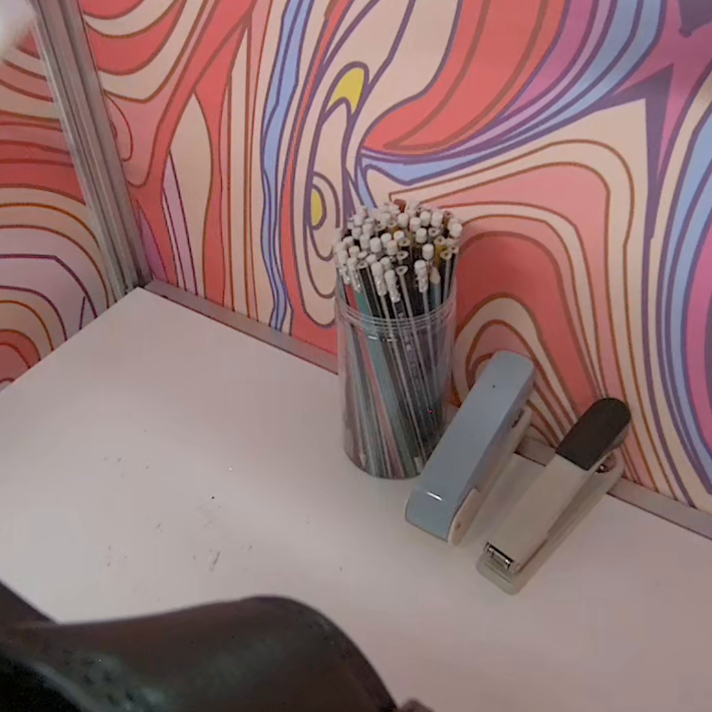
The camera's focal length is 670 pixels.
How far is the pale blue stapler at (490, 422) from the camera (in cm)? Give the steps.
Physical size ~ 15.3 cm
Edge pixels: (427, 532), (528, 358)
Size in pixels = sqrt((528 - 427)**2 + (532 - 358)**2) = 201 px
Depth = focal length * physical size / size in pixels = 670 * 15.3 / 201 = 51.0 cm
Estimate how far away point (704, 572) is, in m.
0.471
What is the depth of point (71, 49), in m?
0.650
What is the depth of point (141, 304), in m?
0.758
